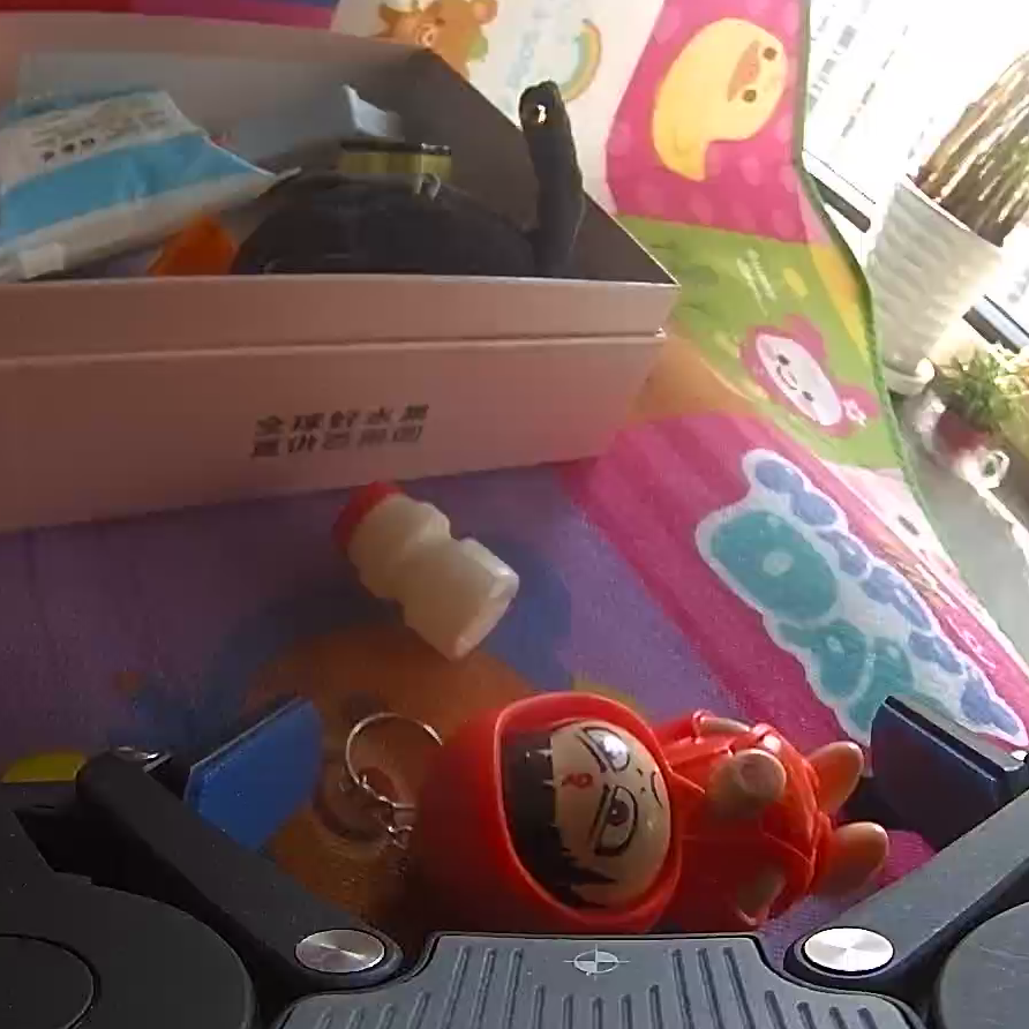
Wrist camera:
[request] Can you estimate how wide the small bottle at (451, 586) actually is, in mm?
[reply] Approx. 22mm
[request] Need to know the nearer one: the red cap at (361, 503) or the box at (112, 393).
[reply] The box
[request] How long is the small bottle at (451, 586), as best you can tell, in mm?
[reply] Approx. 47mm
